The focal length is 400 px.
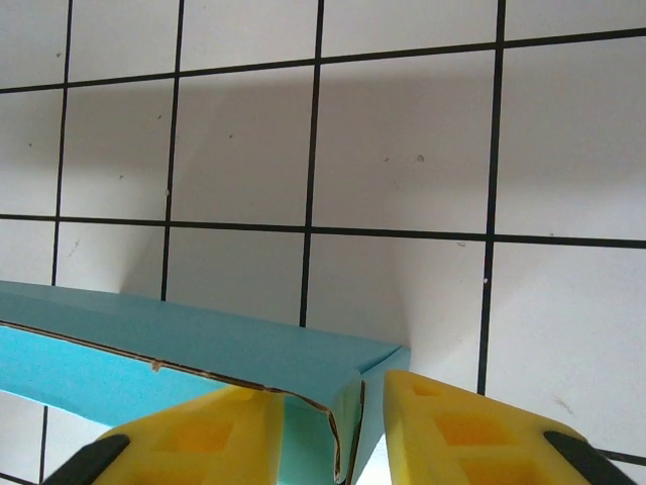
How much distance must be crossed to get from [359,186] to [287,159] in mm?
48

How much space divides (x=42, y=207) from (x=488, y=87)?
0.318 meters

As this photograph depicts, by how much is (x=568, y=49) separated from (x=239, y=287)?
21.9cm

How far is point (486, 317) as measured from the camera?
205 mm

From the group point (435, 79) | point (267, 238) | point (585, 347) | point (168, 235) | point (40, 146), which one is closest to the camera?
point (585, 347)

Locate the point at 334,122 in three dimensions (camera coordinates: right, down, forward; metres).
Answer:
(0.007, -0.072, 0.232)

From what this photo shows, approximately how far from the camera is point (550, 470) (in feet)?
0.176

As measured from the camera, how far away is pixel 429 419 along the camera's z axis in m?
0.067

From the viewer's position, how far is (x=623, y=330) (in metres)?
0.186

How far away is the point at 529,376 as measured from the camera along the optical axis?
0.198m

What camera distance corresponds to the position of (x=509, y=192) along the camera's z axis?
0.665ft

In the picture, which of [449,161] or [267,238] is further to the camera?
[267,238]

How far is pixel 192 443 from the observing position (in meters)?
0.072

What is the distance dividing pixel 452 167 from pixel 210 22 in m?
0.183

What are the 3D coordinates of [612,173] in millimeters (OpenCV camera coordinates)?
(139, -35, 189)

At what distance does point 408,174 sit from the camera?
0.218m

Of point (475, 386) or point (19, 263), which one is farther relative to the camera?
point (19, 263)
